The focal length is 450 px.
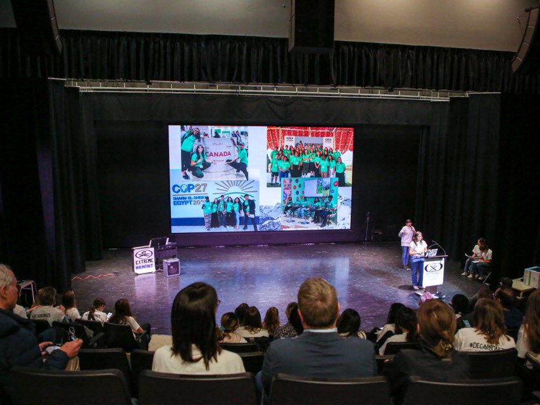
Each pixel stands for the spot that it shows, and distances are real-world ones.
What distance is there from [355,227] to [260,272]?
386 centimetres

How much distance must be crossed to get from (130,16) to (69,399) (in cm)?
537

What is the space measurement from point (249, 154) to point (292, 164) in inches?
45.0

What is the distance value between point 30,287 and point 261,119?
229 inches

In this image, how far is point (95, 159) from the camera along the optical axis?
10378 millimetres

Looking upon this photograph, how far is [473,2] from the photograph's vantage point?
6713mm

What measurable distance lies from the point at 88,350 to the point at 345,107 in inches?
353

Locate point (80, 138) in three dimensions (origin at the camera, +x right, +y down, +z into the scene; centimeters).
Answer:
(-404, -136, 976)

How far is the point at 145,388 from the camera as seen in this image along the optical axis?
6.66ft

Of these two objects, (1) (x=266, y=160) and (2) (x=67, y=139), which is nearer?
(2) (x=67, y=139)

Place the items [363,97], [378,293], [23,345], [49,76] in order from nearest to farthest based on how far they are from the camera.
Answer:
[23,345]
[49,76]
[378,293]
[363,97]

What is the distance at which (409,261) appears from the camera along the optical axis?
982 centimetres

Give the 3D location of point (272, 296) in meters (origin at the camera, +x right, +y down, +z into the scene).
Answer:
(0.05, 1.65, 7.95)

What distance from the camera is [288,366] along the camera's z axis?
207 centimetres

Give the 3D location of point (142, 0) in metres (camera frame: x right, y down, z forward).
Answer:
(-1.70, -2.71, 6.10)

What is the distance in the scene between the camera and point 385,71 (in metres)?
6.62

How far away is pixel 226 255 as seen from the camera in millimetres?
10893

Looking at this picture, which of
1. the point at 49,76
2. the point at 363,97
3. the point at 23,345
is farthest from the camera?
the point at 363,97

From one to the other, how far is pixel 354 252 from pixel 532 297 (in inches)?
305

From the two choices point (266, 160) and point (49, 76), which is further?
point (266, 160)

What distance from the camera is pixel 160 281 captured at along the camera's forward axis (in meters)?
8.85

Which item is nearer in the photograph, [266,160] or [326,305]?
[326,305]

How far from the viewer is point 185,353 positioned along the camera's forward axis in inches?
81.6
